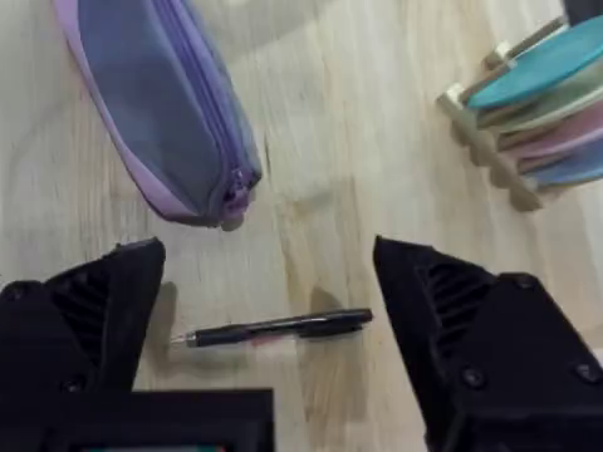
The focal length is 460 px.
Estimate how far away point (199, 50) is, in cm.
24.7
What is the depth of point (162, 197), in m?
0.310
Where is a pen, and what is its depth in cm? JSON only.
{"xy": [280, 327], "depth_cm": 31.9}
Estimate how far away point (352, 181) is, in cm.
36.0
